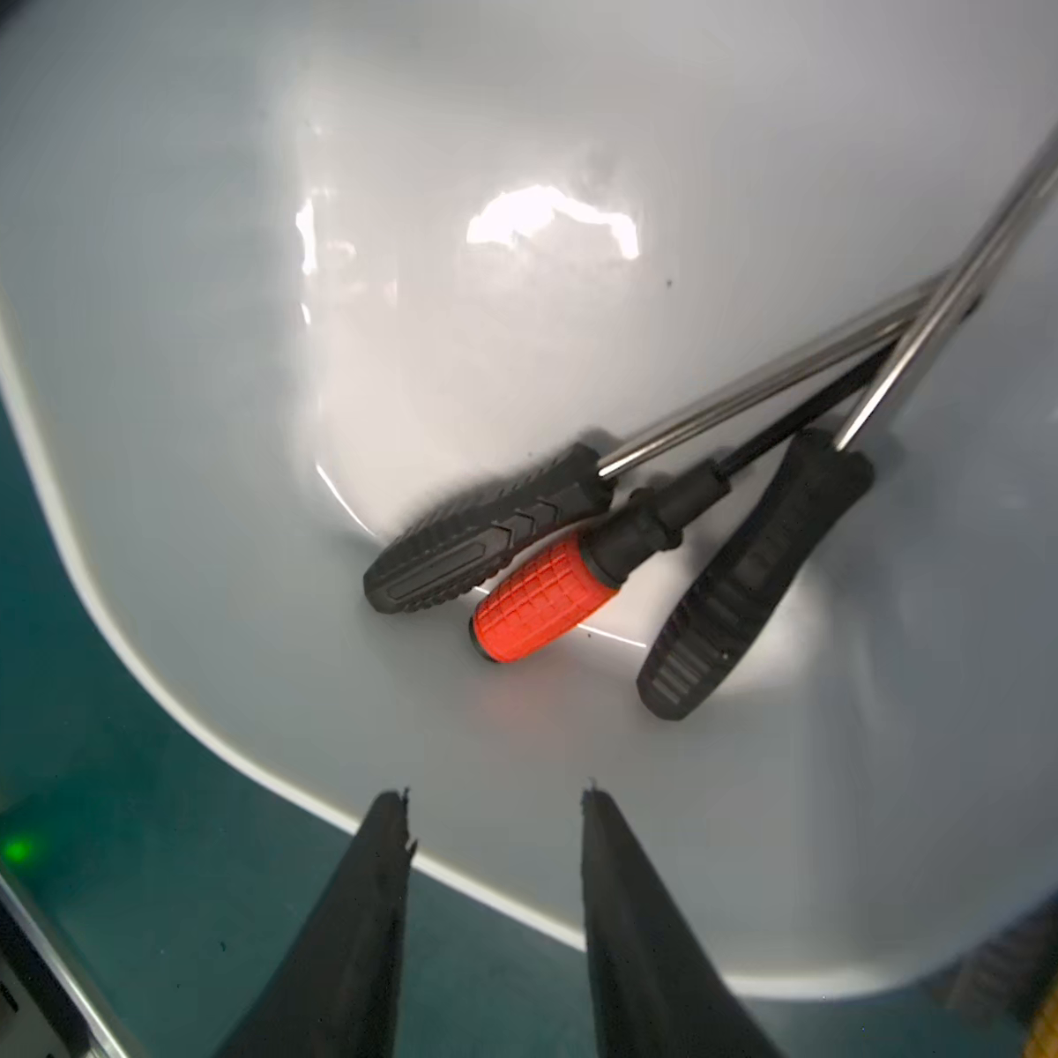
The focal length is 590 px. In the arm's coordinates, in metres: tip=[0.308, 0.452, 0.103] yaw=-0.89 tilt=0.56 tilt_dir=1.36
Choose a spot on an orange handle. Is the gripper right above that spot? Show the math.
Orange handle: at (540, 600)
Where the gripper would land: (574, 739)
Gap right in the image ~ -0.009 m
Gap up in the image ~ 0.030 m
Image right, in the arm's axes = (cos(yaw), sin(yaw)) = (cos(-0.89), sin(-0.89)) = (0.629, -0.777)
Image up, in the arm's axes = (-sin(yaw), cos(yaw)) = (0.777, 0.629)
Move = gap right * image right + gap up * image up = -0.009 * (0.629, -0.777) + 0.030 * (0.777, 0.629) = (0.018, 0.026) m
New position = tip + move = (0.308, 0.452) + (0.018, 0.026) = (0.326, 0.478) m
Distance to move = sqrt(0.018**2 + 0.026**2) = 0.032 m
Lined up (within 0.02 m)? 0.032 >= 0.02, so no
